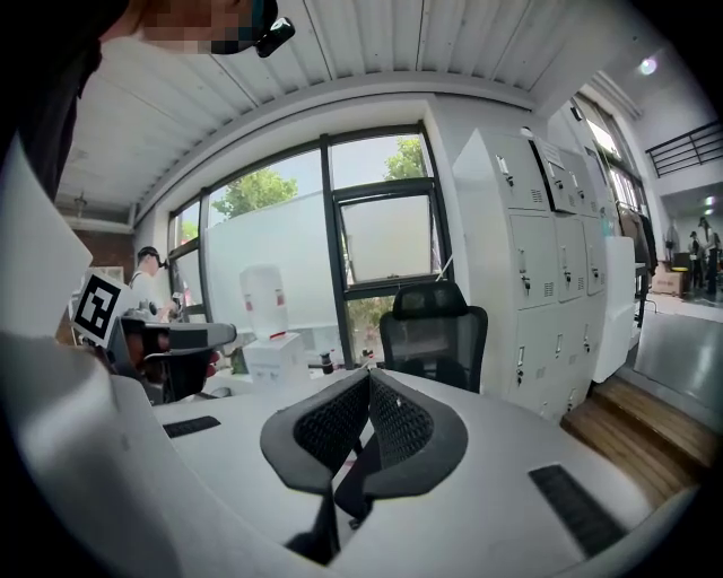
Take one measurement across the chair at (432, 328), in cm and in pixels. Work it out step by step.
Real size ≈ 49.8 cm
Opposite edges: (383, 315), (484, 342)
Size in pixels = √((484 − 383)² + (342 − 315)²) = 105 px
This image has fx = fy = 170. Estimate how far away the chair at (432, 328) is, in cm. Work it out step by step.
Depth = focal length × real size / size in pixels = 170 × 49.8 / 105 = 80.6 cm
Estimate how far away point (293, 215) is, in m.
1.477
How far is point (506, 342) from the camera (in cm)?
65.0
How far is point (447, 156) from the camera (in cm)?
97.2
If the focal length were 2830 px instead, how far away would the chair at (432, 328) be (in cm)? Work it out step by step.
Depth = focal length × real size / size in pixels = 2830 × 49.8 / 105 = 1342.2 cm
